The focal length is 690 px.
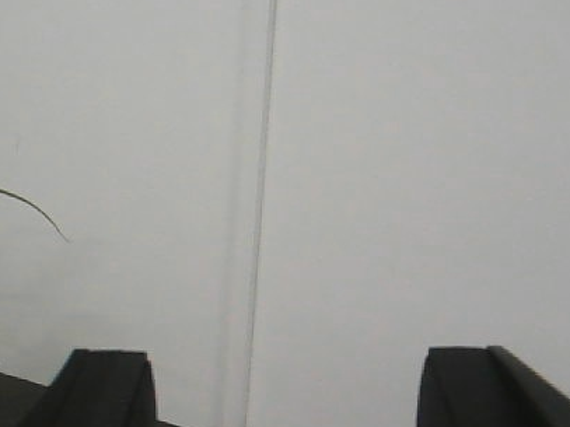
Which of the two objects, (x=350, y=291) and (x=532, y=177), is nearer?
(x=532, y=177)

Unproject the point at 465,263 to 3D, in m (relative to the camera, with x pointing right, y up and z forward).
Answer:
(0.180, -0.050, 0.688)

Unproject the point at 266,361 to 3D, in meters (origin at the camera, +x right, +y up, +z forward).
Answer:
(-0.021, -0.171, 0.796)

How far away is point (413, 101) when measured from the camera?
2.304ft

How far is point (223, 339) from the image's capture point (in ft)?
2.69

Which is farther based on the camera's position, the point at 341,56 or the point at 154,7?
the point at 154,7

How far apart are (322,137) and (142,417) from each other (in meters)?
0.65

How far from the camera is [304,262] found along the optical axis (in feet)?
2.52

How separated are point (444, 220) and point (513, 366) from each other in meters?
0.60

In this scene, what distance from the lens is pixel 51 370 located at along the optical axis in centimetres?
94.9

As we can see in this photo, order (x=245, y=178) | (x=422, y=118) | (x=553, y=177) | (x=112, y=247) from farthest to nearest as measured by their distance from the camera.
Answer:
(x=112, y=247), (x=245, y=178), (x=422, y=118), (x=553, y=177)

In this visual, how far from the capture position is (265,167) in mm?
781

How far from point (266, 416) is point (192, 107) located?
1.221 feet

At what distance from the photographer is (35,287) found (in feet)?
3.11

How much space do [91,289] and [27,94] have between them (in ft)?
0.91

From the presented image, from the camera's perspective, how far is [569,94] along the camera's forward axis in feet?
2.10

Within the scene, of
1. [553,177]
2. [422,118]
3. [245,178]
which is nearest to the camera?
[553,177]

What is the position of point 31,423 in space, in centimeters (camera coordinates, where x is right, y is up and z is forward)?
(-3.5, -2.9, 9.7)

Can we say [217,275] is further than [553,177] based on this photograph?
Yes

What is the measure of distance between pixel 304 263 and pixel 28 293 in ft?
1.38

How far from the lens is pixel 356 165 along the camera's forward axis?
733 mm

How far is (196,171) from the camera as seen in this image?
82.1 cm

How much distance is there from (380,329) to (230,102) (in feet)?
1.00
